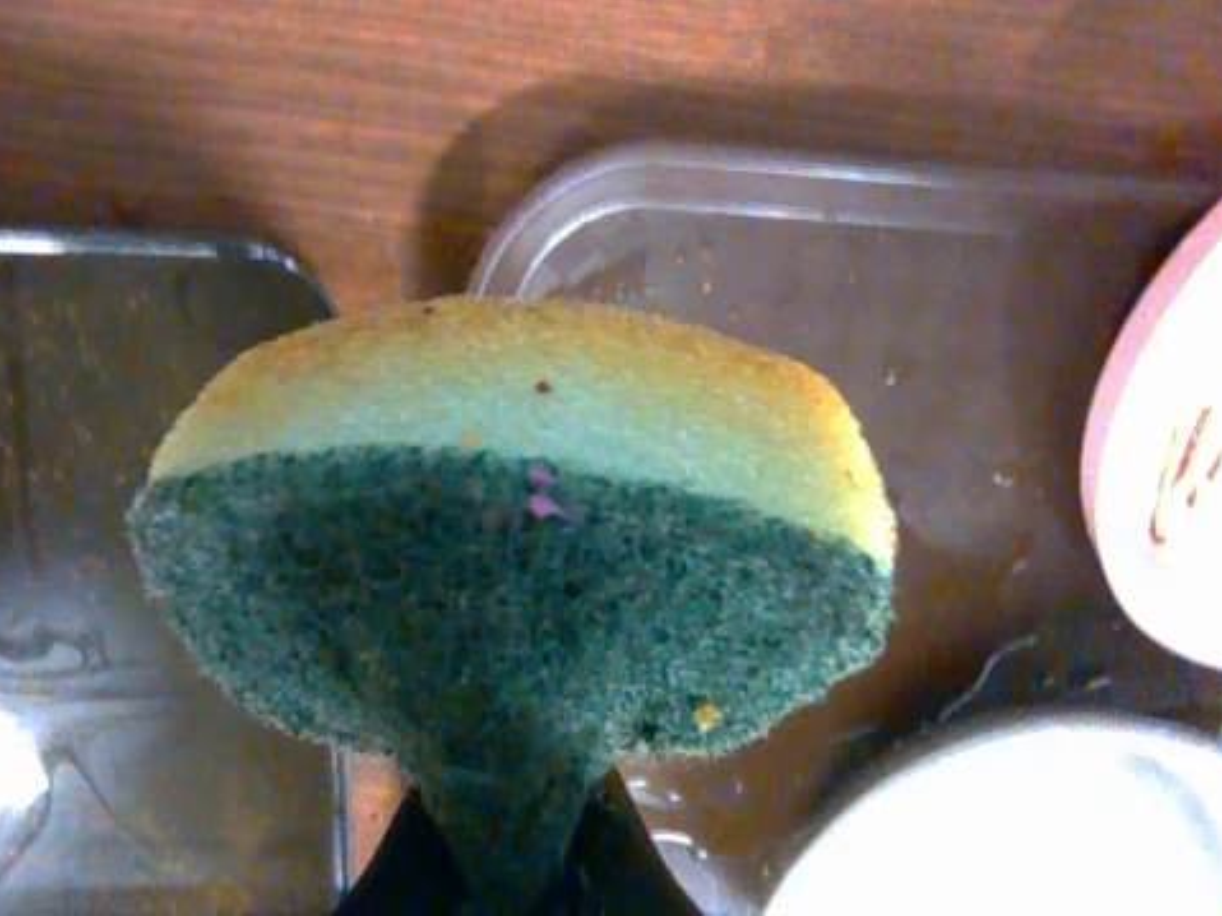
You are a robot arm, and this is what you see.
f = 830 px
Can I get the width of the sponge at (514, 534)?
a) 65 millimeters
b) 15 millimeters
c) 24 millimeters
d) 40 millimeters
a) 65 millimeters

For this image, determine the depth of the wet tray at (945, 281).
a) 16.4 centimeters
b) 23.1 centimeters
b) 23.1 centimeters

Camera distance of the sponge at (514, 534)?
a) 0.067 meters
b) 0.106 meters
a) 0.067 meters

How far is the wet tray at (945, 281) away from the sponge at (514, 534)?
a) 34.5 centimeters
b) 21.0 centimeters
b) 21.0 centimeters

